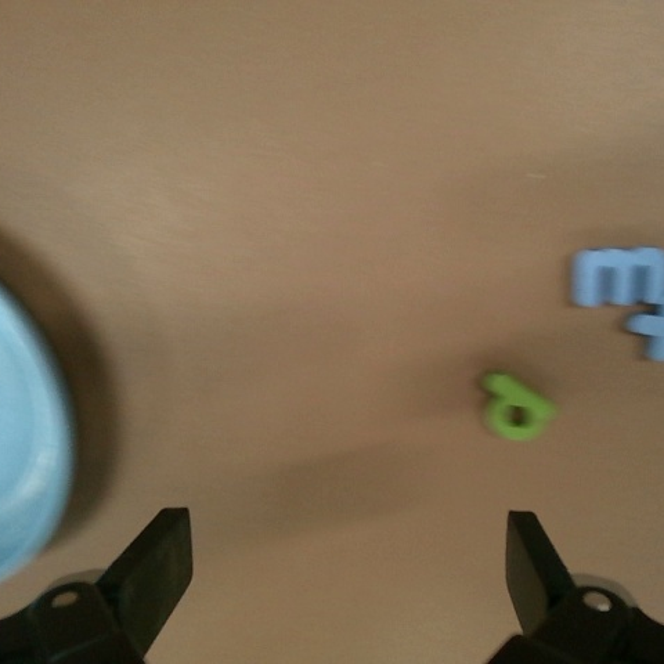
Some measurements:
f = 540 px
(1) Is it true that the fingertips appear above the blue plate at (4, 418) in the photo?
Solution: no
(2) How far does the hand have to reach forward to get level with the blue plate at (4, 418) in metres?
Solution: 0.102
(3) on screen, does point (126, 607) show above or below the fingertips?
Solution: below
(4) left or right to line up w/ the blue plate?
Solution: left
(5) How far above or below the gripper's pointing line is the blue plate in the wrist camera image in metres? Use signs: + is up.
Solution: 0.013
